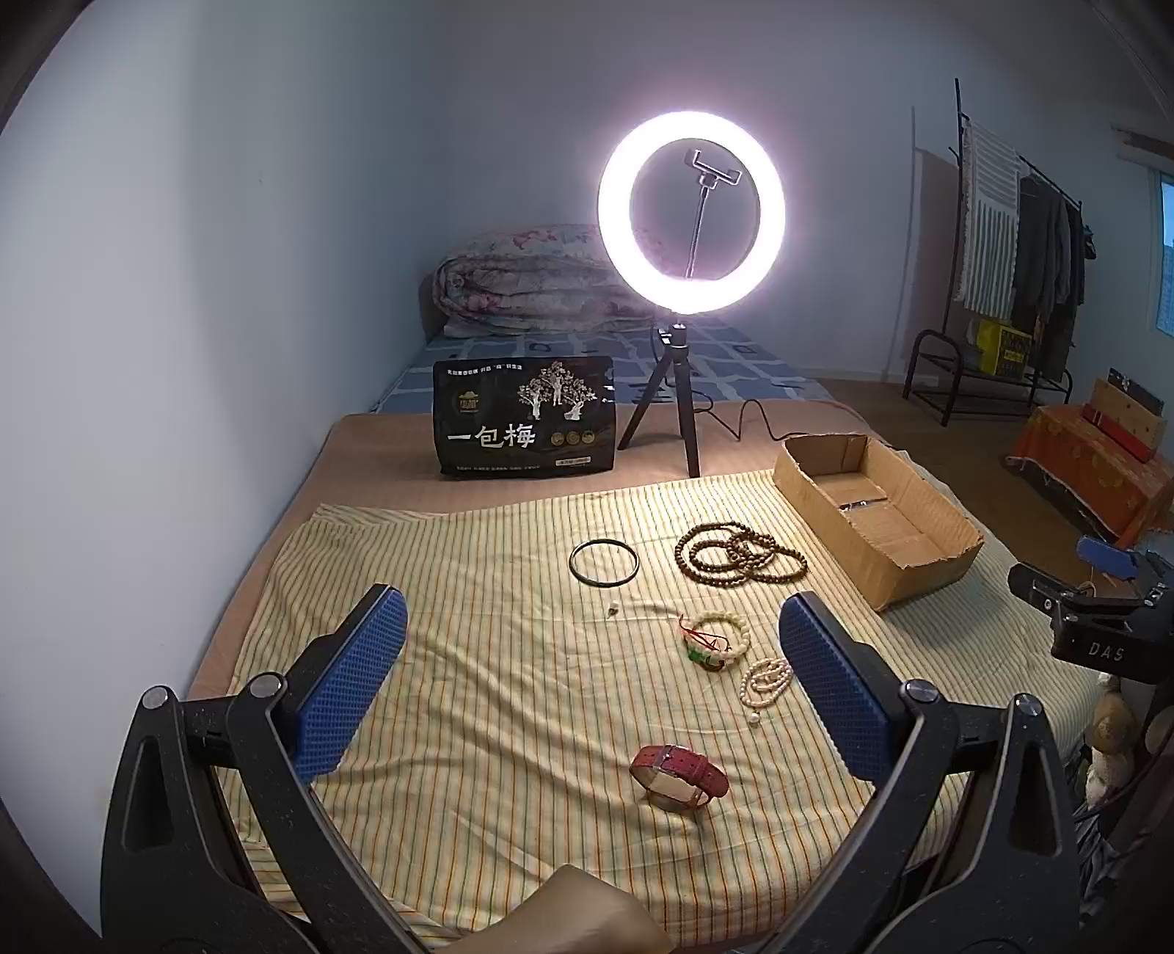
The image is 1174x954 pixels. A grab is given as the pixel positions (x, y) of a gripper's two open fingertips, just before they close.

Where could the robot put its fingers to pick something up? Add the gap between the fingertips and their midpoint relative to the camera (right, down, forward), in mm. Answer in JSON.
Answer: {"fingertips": [[631, 747], [726, 809]], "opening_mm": 79, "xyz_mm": [58, 204, 238]}

